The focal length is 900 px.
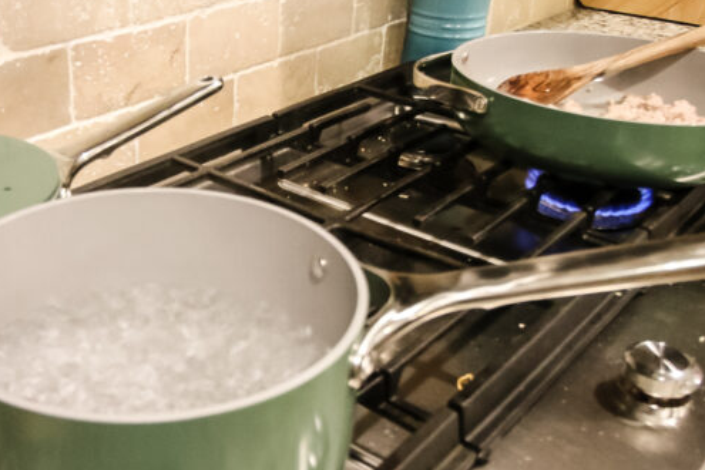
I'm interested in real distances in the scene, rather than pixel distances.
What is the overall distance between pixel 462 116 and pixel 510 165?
7 cm

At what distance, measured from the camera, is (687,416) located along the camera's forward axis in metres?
0.61

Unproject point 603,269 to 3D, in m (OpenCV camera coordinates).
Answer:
(0.13, 0.02, 0.51)

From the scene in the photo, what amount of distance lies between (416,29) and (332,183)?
1.45 ft

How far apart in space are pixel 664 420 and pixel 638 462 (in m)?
0.05

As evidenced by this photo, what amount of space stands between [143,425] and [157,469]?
0.07 ft

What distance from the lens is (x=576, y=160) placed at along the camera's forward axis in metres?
0.82

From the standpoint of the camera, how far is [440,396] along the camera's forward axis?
0.63 m

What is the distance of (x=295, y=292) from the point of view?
509 millimetres

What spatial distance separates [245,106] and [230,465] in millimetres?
738

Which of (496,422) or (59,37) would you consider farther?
(59,37)

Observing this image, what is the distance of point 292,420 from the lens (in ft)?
1.20

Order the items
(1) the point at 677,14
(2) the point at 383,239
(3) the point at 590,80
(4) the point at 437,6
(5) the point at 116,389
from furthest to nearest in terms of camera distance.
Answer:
(1) the point at 677,14 → (4) the point at 437,6 → (3) the point at 590,80 → (2) the point at 383,239 → (5) the point at 116,389

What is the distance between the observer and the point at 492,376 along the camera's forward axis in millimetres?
578

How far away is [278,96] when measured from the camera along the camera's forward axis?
3.58 feet

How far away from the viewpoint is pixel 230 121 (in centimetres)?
103

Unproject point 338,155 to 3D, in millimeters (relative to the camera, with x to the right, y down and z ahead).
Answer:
(-16, -82, 940)

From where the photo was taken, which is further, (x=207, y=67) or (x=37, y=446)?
(x=207, y=67)

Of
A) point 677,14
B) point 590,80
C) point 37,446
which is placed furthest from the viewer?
point 677,14

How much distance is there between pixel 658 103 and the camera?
916mm

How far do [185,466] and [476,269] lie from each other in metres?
0.23

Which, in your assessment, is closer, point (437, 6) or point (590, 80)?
point (590, 80)

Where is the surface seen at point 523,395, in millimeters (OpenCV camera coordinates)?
(107, 102, 596)
